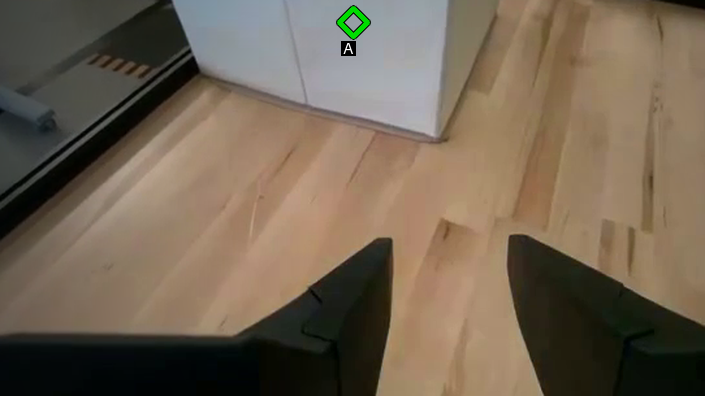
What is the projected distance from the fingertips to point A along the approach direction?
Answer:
10.6 inches or so.
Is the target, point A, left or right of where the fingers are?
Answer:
From what I can see, left.
